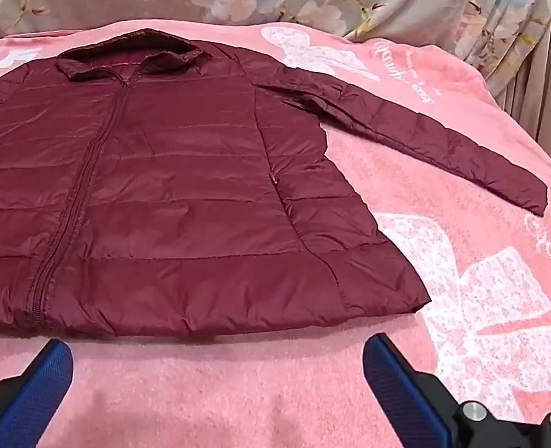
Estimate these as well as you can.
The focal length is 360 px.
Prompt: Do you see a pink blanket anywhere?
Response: yes

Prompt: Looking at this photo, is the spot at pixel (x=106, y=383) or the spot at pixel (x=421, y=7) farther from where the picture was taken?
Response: spot at pixel (x=421, y=7)

